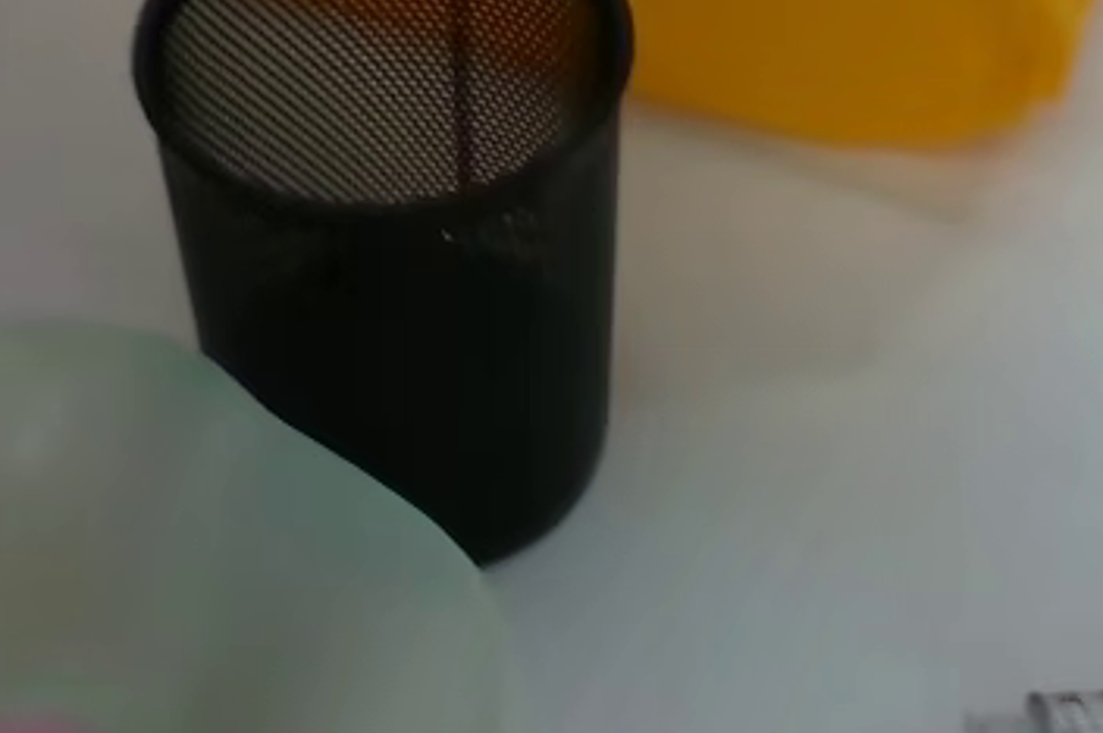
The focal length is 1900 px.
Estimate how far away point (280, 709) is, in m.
0.320
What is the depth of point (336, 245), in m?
0.294
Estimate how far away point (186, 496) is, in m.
0.330
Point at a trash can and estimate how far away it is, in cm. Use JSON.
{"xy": [386, 64], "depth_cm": 36.7}
